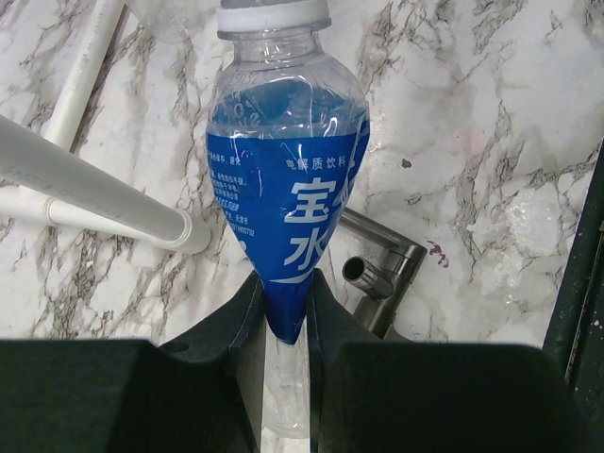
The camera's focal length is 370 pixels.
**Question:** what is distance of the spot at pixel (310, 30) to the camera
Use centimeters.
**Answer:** Approximately 10.0 cm.

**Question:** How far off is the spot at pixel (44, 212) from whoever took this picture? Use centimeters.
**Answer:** Approximately 35.7 cm.

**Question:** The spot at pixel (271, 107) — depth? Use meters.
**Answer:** Approximately 0.100 m.

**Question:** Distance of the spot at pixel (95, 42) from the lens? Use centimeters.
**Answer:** Approximately 40.2 cm.

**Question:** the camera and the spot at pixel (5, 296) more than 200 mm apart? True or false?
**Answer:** True.

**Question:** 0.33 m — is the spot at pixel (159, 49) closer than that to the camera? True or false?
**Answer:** False.

